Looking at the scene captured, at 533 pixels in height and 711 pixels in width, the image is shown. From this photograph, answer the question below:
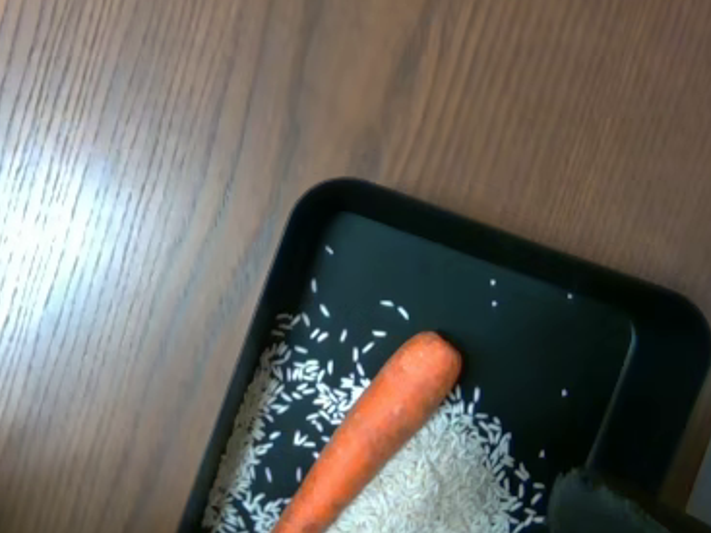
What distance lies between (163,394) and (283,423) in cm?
6.1

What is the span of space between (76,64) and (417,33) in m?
0.163

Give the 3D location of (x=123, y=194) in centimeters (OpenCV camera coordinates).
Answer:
(-11.3, -3.5, 29.2)

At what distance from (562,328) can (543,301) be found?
1.6 centimetres

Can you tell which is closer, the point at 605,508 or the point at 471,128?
the point at 605,508

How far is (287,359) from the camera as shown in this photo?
0.990 feet

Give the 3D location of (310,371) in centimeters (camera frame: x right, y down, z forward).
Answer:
(-2.2, 5.0, 30.3)

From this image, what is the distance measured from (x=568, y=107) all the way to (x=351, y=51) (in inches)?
4.16

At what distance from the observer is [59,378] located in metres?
0.291

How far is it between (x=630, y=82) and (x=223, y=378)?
0.239 metres

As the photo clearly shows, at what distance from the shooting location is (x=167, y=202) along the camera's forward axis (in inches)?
11.61

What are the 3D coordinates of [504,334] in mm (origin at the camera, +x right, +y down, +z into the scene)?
(69, 32, 313)

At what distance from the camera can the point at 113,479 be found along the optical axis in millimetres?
295

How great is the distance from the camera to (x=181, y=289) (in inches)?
11.69

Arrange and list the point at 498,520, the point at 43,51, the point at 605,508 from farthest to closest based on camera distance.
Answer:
the point at 498,520, the point at 43,51, the point at 605,508

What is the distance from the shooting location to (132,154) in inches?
11.49

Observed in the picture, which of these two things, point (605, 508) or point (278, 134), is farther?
point (278, 134)

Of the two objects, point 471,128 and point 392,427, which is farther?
point 471,128

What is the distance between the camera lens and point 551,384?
317 mm

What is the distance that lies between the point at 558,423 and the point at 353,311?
112 mm

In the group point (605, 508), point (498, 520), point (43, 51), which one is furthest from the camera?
point (498, 520)

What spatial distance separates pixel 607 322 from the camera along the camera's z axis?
1.049 feet

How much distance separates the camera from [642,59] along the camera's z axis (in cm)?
32.1
